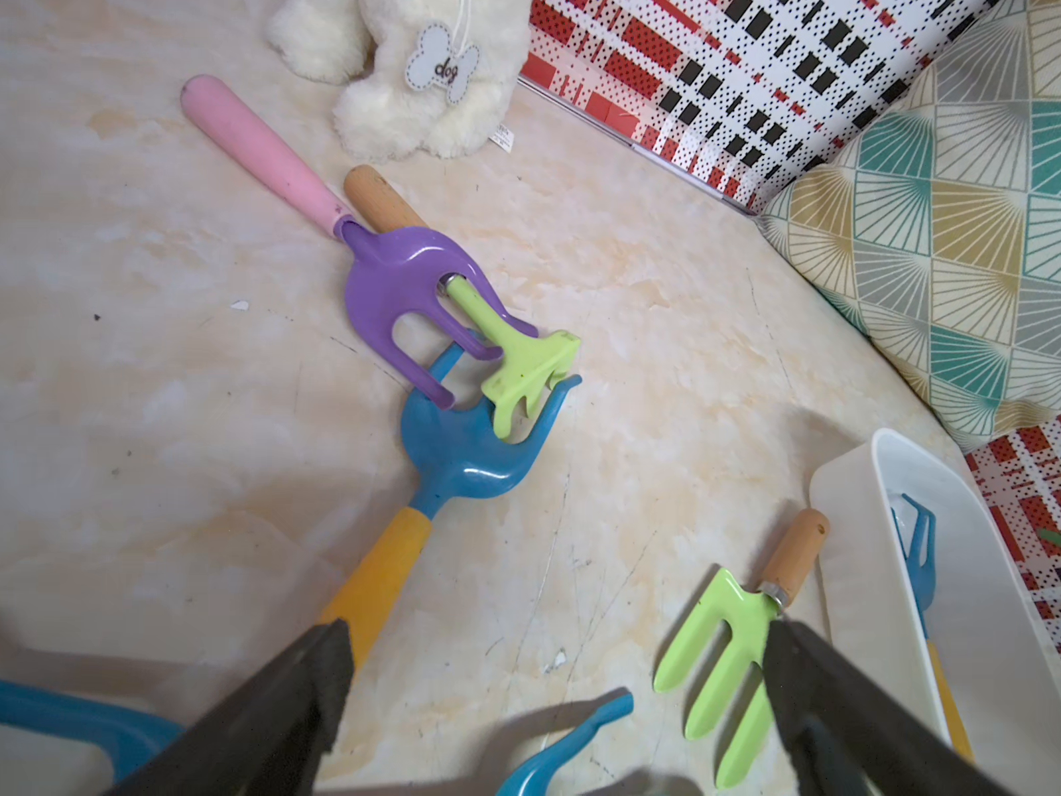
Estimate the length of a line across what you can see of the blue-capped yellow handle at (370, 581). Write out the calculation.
Physical span ≈ 2.0 cm
Edge pixels: (354, 572), (398, 597)
Span in pixels = √((398 - 354)² + (597 - 572)²) = 51 px
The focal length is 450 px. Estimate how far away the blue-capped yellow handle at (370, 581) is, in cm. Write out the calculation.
Depth = focal length · physical span / span in pixels = 450 · 2.0 / 51 = 17.6 cm
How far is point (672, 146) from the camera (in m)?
0.570
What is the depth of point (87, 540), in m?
0.155
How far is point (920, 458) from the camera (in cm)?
37.2
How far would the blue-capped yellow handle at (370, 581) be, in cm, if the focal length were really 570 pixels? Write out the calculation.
Depth = focal length · physical span / span in pixels = 570 · 2.0 / 51 = 22.4 cm
